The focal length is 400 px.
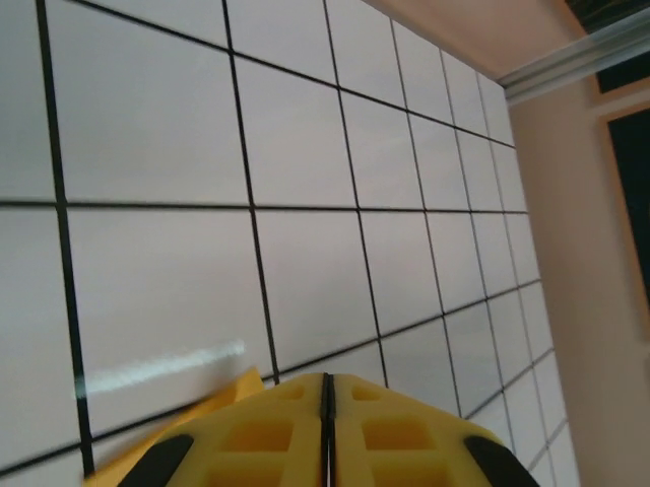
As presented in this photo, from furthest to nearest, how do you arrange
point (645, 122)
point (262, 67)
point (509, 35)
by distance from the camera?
point (645, 122)
point (509, 35)
point (262, 67)

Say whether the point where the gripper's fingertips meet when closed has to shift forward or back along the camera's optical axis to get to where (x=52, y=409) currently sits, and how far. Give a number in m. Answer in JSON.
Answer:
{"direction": "forward", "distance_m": 0.064}

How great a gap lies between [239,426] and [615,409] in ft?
2.28

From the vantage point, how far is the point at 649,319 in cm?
54.9

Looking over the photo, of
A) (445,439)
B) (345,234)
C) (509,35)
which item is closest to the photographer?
(445,439)

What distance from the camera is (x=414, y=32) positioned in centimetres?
44.0

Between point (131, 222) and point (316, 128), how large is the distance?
0.15 meters

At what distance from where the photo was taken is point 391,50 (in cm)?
39.2

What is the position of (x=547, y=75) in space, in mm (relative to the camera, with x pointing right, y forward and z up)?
(348, 616, 264)

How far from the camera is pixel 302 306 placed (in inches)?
10.14

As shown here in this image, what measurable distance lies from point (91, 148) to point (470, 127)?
0.44 metres

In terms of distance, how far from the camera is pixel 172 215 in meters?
0.21

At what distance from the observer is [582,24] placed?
1.764 ft

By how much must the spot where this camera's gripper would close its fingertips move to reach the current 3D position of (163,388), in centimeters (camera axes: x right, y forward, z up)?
(-7.7, 9.5, -3.3)

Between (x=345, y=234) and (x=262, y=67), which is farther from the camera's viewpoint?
(x=345, y=234)

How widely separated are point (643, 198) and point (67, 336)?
684 mm

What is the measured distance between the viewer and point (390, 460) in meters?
0.06

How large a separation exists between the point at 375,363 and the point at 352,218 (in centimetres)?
11.0

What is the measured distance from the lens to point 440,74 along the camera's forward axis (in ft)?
1.52

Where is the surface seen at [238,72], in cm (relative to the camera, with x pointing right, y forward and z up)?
(-5.3, 25.2, 10.9)

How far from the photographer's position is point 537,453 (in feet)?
1.58

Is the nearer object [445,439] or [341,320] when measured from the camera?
[445,439]

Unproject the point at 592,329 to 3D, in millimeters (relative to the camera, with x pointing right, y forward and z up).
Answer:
(399, 588, -123)

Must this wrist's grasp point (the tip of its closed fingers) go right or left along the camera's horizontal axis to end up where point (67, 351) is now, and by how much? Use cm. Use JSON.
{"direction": "left", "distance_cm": 10.7}

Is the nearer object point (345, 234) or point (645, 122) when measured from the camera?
point (345, 234)

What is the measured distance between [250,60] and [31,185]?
0.15 meters

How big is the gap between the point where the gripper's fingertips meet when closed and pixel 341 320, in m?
0.19
